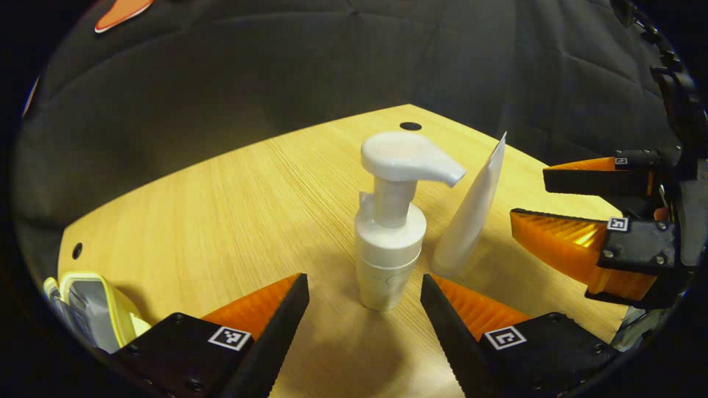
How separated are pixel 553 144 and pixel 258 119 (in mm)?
767

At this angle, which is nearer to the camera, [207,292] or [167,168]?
[207,292]

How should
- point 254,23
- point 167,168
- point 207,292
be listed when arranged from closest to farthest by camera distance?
point 207,292 → point 254,23 → point 167,168

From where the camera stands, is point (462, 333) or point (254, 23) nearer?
point (462, 333)

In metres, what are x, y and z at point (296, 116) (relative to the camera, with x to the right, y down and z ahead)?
(-0.122, -0.195, 0.452)

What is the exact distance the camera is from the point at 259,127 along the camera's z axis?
1.397 ft

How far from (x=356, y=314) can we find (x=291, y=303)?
0.378ft

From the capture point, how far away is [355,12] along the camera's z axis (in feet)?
1.031

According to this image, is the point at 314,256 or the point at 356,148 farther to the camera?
the point at 356,148

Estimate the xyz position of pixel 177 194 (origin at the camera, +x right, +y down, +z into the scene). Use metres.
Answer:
(-0.330, -0.003, 0.347)

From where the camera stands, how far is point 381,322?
19.4 centimetres

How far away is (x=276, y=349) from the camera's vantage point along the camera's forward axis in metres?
0.079

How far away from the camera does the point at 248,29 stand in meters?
0.269

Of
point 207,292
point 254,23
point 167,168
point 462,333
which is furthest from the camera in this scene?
point 167,168

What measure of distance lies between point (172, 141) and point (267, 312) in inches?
16.41

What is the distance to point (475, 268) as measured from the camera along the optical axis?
0.781 ft

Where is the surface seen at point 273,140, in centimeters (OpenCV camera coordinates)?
(-16.9, -13.7, 45.6)

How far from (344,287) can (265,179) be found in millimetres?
243

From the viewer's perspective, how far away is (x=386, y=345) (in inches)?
6.87

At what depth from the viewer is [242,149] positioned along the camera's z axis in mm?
432

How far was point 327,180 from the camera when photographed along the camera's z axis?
0.361 metres

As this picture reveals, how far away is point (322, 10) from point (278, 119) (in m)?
0.265

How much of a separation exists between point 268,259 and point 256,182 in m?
0.173
